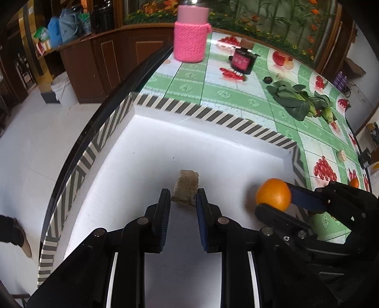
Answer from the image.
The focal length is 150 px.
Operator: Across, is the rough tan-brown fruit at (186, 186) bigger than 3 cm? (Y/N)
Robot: N
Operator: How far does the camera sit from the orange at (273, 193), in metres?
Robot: 0.103 m
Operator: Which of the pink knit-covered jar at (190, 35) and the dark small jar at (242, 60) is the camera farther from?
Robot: The dark small jar
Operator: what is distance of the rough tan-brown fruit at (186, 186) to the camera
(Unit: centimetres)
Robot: 11.3 cm
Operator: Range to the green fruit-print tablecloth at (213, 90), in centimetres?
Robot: 24.0 cm
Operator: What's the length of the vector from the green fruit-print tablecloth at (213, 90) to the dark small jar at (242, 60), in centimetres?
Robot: 14.1 cm
